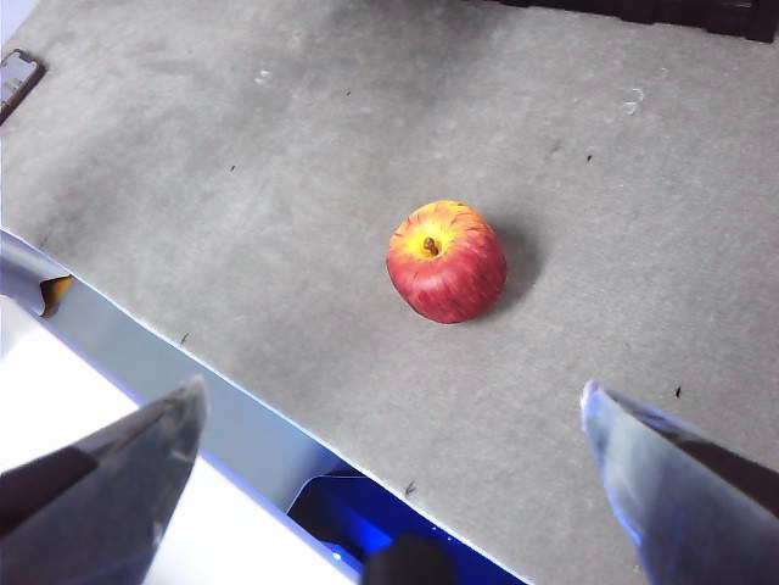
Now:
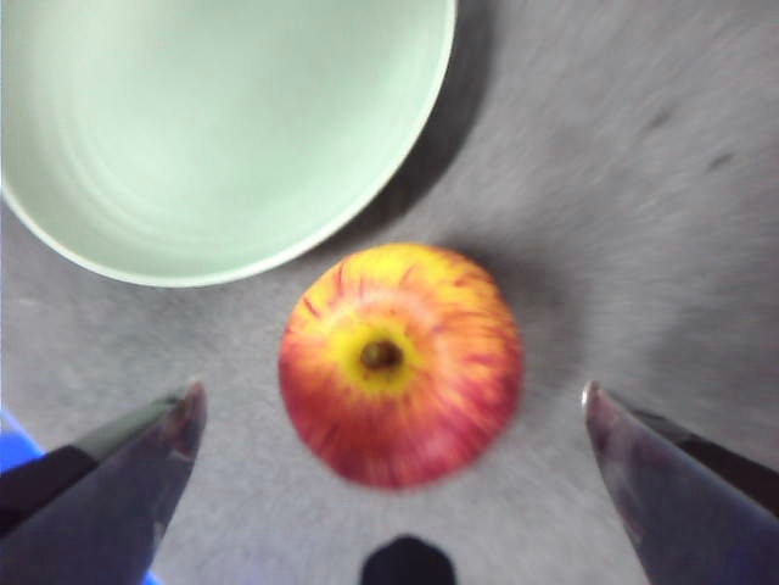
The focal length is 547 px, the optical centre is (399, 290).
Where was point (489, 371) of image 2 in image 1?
[479, 234]
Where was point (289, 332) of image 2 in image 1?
[388, 250]
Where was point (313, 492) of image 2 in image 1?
[412, 370]
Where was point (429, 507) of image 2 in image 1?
[477, 358]
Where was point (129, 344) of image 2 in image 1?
[298, 323]
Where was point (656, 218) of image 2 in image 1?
[563, 191]
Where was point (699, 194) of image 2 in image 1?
[581, 175]
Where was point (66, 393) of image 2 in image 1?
[265, 358]
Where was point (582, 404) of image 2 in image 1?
[547, 284]
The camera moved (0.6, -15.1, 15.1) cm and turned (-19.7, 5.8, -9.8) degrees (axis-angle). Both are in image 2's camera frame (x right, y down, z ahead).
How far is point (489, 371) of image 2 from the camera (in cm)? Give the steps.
Match in image 1: (479, 234)
Lens distortion: small
With the camera's turn undone = (479, 234) rotated by (19.7, -5.8, 9.8) degrees = (454, 43)
Disparity in y = 43 - 371 = -328 px
Pixels from centre = 43 - 290 = -247 px
Depth = (focal length * move down - pixels from centre * move ahead) / disparity = (547 * (-15.1) - (-247) * 15.1) / (-328) = (-8259.7 - (-3729.7)) / (-328) = -4530 / (-328) = 13.8 cm
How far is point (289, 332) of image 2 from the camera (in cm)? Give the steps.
Match in image 1: (388, 250)
Lens distortion: small
With the camera's turn undone = (388, 250) rotated by (19.7, -5.8, 9.8) degrees = (353, 41)
Disparity in y = 41 - 332 = -291 px
Pixels from centre = 41 - 290 = -249 px
Depth = (focal length * move down - pixels from centre * move ahead) / disparity = (547 * (-15.1) - (-249) * 15.1) / (-291) = (-8259.7 - (-3759.9)) / (-291) = -4499.8 / (-291) = 15.5 cm
